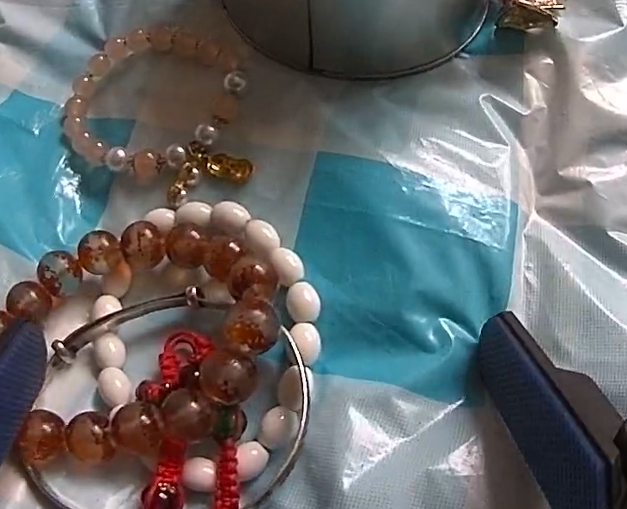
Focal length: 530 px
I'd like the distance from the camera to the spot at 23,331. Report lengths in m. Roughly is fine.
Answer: around 0.10 m
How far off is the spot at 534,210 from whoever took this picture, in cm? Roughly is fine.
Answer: around 13 cm
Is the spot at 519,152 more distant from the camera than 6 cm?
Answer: yes
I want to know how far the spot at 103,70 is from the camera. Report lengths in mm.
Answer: around 158 mm
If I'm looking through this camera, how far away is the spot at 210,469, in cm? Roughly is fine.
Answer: around 10 cm
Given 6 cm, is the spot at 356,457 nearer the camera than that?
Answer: no
